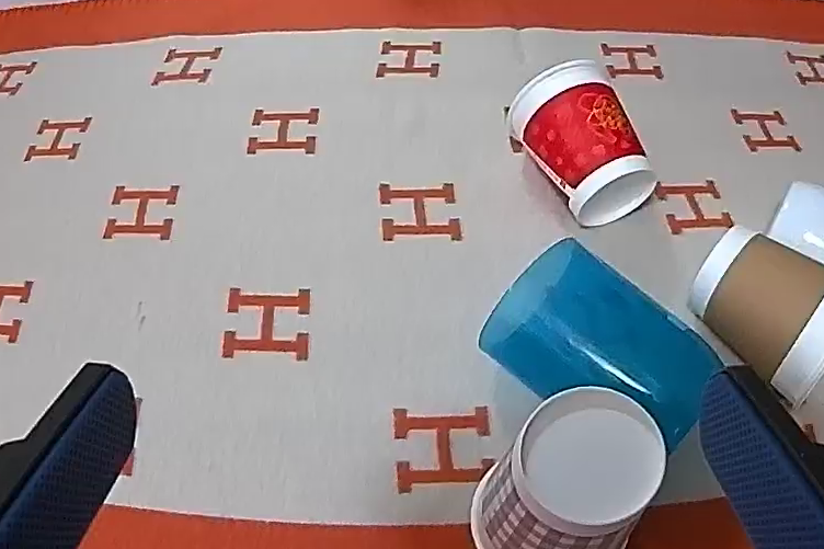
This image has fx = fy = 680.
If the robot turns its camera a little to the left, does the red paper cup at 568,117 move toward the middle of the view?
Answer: no
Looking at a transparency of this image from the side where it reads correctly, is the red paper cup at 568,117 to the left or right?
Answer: right
